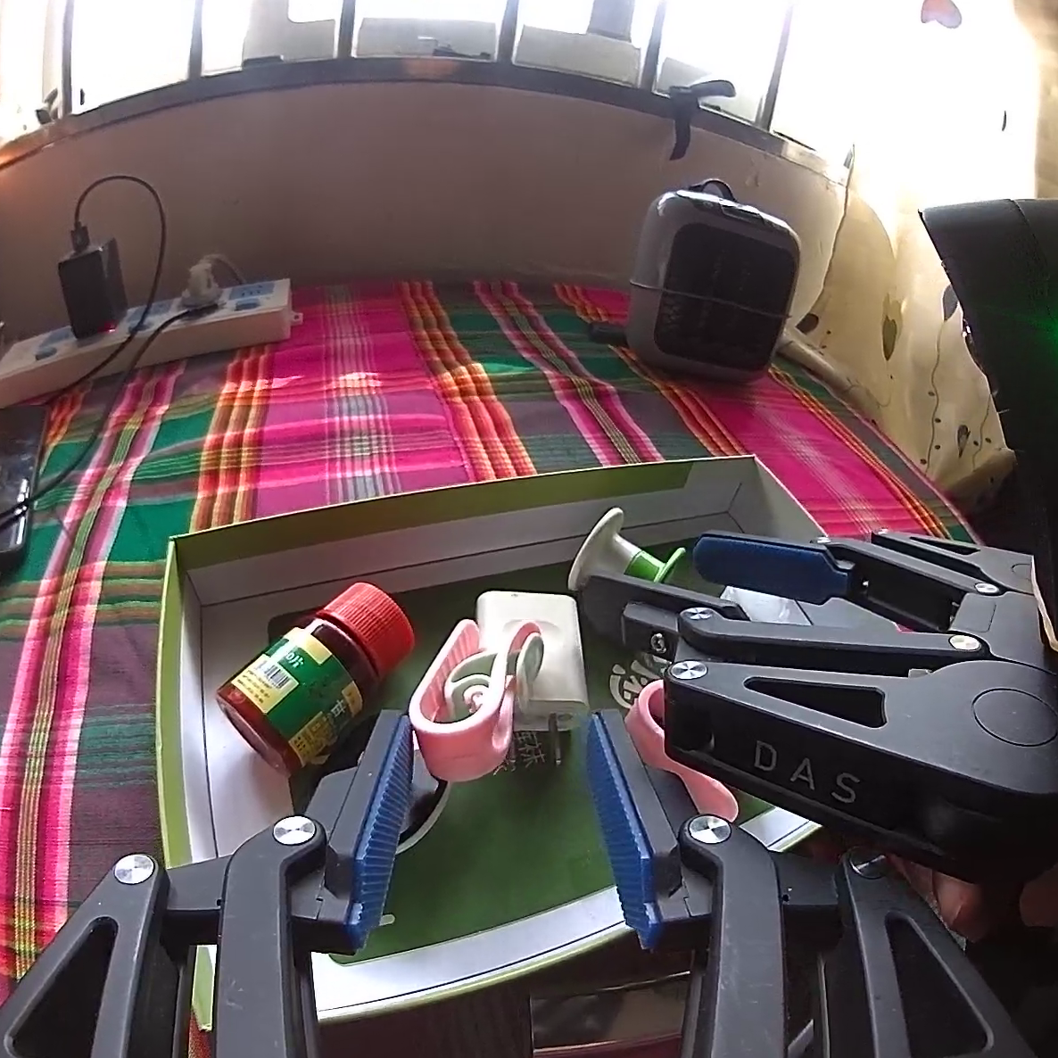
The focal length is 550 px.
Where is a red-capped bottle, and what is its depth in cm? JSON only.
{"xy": [310, 682], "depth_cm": 13.6}
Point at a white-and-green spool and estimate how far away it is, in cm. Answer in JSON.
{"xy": [618, 557], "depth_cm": 18.7}
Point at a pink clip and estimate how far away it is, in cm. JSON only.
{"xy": [467, 700], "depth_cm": 13.3}
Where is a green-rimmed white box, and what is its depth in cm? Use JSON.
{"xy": [409, 549], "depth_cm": 19.5}
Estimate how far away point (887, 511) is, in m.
0.286
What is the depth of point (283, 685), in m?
0.132
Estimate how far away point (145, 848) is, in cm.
12.4
